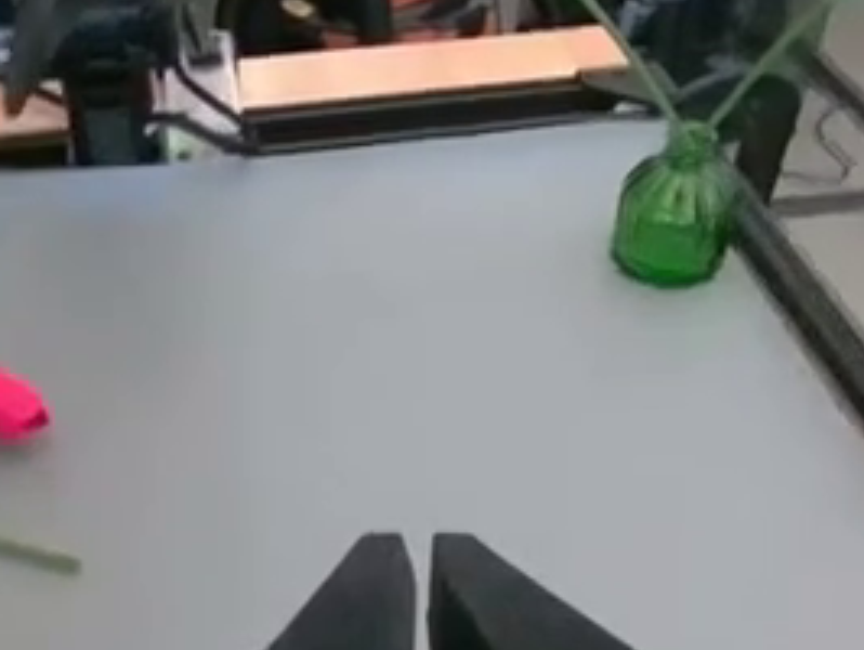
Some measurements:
(1) Let me know the depth of the green vase at [670, 229]. In centimetres, please. No need to be exact. Reply in plain English.
Solution: 58cm or so.
(2) What would you say the width of the green vase at [670, 229] is in centimetres? No need to be exact. Reply in plain English.
Solution: It measures about 6cm.
(3) How long is the green vase at [670, 229] physically in centimetres? No need to be exact. Reply in plain English.
Solution: Somewhere around 9cm.
